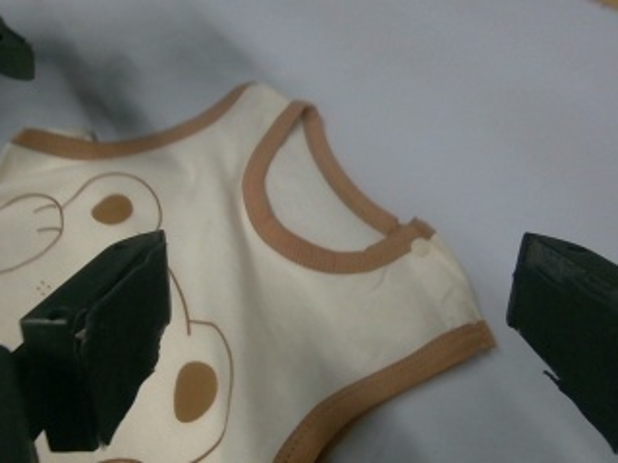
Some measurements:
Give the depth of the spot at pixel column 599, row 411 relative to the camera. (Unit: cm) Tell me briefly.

Close to 7.2 centimeters.

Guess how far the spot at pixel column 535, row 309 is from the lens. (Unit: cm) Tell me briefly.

Around 8.7 centimeters.

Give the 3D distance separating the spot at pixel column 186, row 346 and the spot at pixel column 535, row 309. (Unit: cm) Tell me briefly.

Best guess: 14.4 centimeters.

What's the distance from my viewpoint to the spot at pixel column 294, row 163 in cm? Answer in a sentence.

I'd say 24.5 centimeters.

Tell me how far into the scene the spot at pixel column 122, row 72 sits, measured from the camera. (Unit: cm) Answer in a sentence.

I'd estimate 31.4 centimeters.

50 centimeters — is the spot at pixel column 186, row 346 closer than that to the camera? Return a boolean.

True

